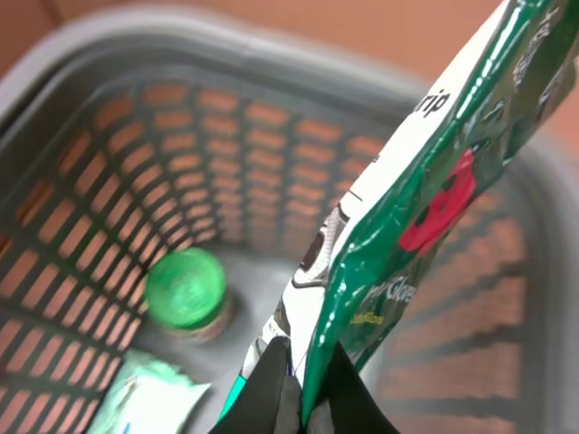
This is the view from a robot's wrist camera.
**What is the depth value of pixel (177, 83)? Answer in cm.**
24.2 cm, roughly.

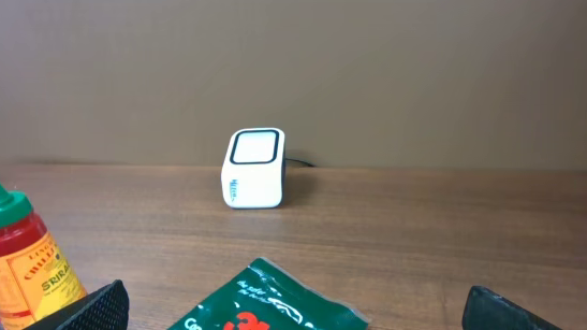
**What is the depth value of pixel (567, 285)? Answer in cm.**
33.6 cm, roughly.

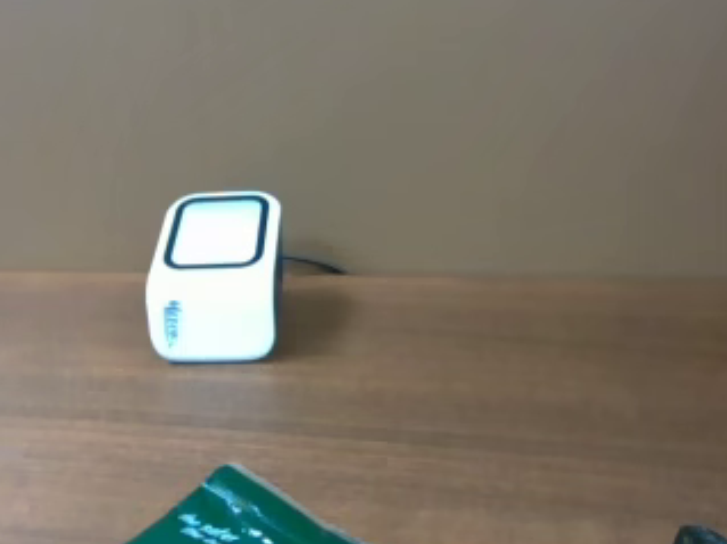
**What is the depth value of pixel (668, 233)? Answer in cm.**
60.4 cm, roughly.

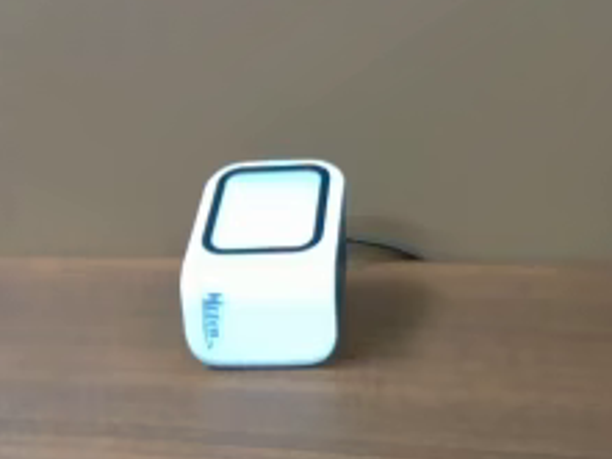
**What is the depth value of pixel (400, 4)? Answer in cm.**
57.9 cm, roughly.

